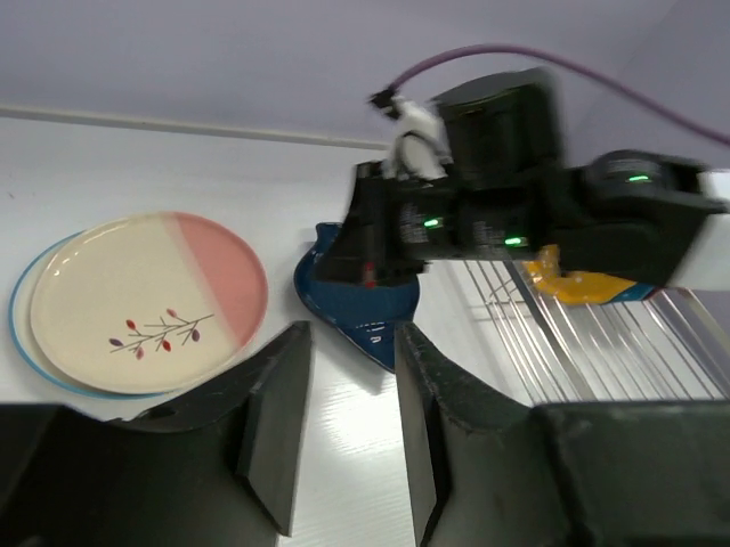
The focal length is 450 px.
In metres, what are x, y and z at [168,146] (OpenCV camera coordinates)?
(-0.271, -0.181, 0.599)

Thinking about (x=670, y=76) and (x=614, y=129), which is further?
(x=614, y=129)

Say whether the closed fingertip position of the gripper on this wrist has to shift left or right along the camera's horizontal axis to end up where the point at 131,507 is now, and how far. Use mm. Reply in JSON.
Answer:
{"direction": "left", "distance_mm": 19}

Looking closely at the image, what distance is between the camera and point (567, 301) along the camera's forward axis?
2.100 feet

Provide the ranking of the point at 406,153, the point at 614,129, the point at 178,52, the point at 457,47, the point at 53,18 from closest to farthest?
the point at 406,153
the point at 53,18
the point at 178,52
the point at 457,47
the point at 614,129

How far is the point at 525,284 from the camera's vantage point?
2.244 ft

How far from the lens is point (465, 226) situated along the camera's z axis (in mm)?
300

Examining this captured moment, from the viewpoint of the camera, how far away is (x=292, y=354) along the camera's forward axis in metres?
0.119

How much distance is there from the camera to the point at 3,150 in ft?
1.642

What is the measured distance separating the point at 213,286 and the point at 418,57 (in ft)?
1.647

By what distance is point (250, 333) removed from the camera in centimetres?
43.3

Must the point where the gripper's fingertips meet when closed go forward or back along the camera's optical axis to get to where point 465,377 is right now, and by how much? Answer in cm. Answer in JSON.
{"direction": "back", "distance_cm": 5.5}

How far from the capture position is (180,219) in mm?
487

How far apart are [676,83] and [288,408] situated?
3.117 ft

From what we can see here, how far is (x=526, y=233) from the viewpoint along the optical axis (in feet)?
0.918

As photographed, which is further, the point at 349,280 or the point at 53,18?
the point at 53,18

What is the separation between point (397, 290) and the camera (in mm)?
550

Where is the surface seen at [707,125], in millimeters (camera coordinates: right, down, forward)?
(569, -259, 740)

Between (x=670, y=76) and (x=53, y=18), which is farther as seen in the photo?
(x=670, y=76)

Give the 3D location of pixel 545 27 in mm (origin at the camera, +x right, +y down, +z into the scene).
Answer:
(297, -423, 740)

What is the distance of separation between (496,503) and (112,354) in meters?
0.429

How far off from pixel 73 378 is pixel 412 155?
335 millimetres

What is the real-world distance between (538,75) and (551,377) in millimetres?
438

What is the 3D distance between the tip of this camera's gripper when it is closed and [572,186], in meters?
0.187

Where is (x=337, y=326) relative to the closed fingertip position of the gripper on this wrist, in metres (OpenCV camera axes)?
(-0.028, 0.033, 0.328)

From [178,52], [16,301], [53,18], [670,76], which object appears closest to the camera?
[16,301]

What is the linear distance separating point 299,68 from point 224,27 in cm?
12.0
